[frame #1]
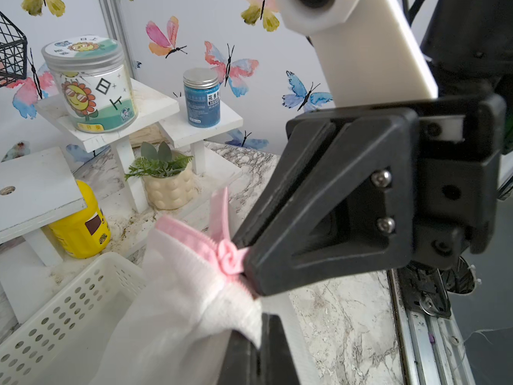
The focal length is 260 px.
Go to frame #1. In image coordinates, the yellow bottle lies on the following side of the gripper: left.
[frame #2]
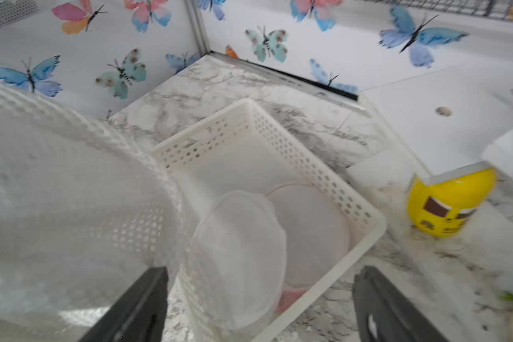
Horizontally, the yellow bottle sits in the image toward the right.
